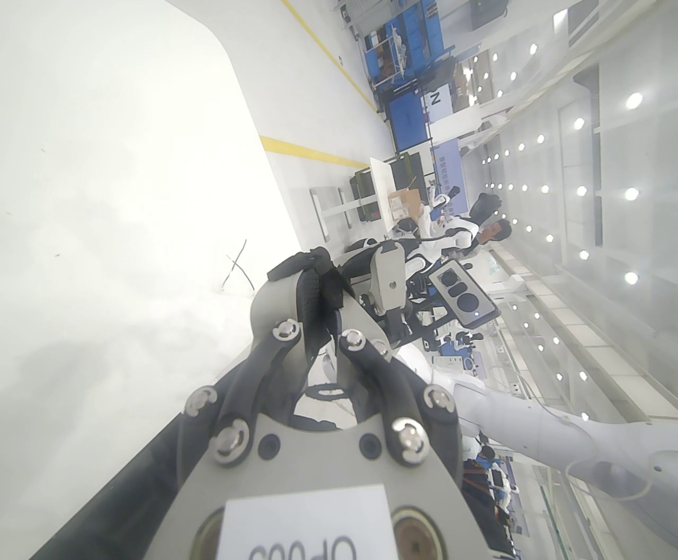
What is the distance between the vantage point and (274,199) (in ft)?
1.907

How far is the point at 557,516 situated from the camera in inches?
159.23

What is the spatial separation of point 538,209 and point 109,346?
7620 mm

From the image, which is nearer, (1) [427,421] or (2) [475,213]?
(1) [427,421]

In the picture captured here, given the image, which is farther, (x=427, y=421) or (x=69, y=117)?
(x=69, y=117)

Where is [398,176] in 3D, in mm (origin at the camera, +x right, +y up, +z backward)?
(861, 1202, -2802)

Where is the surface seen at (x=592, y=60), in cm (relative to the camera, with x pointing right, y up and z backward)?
(445.4, 363.2, -394.2)

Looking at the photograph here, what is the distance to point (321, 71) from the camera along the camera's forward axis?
275.3 cm

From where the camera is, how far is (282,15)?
2155 millimetres

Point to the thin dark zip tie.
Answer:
[241, 251]

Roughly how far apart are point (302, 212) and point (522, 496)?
6.266 m

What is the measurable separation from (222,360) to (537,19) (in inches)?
275.35

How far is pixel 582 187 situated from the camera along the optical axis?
14.534ft

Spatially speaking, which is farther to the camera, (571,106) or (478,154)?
(478,154)

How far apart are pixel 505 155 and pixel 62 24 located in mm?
7780

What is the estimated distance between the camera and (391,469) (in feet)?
0.183

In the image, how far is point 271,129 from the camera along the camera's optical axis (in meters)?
1.741

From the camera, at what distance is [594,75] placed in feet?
12.900
